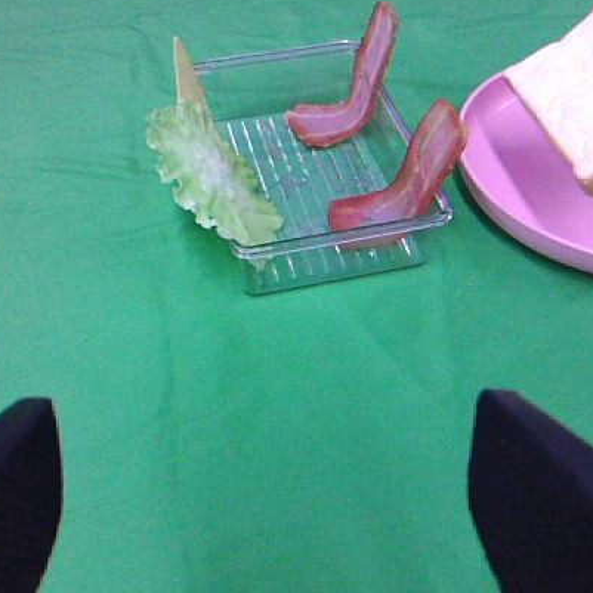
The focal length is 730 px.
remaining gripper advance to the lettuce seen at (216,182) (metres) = 0.318
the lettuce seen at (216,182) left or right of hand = left
